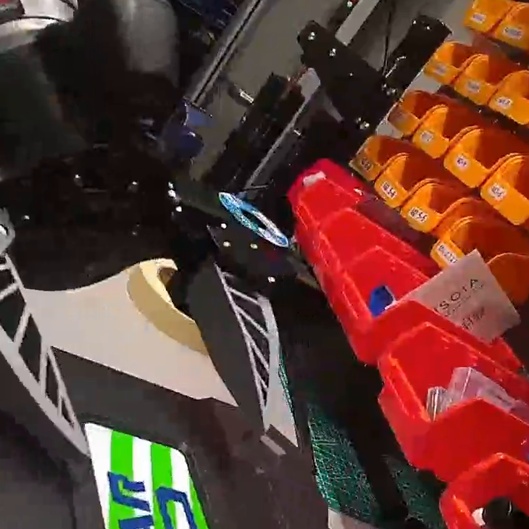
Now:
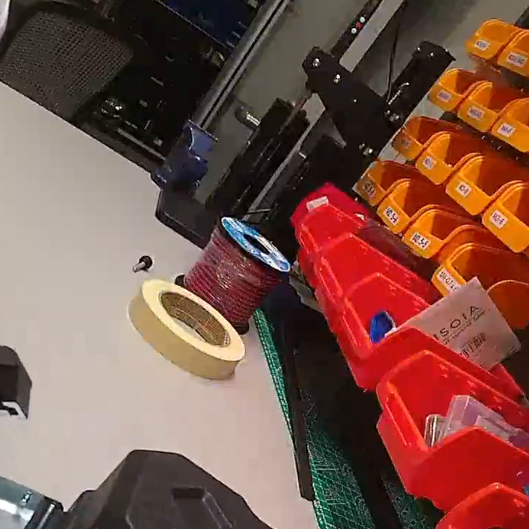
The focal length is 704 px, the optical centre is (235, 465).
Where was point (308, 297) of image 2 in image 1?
[306, 273]
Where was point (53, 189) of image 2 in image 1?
hidden
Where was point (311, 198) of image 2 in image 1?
[308, 173]
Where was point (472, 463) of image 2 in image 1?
[475, 434]
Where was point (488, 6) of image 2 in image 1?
out of view
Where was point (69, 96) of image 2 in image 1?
hidden
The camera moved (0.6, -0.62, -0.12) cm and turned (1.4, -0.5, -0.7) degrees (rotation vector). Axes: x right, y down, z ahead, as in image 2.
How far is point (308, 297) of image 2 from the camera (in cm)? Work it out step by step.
Same point in image 1: (306, 273)
Lens distortion: small
Without the rotation = (306, 273) rotated by (-1.4, 0.5, 0.7) degrees = (314, 292)
Shift in x = 314 − 308 = 6 px, too small to triangulate
Depth by eye ≈ 88.8 cm
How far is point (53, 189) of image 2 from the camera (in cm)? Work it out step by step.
Same point in image 1: hidden, so can't triangulate
Depth by eye ≈ 75.9 cm
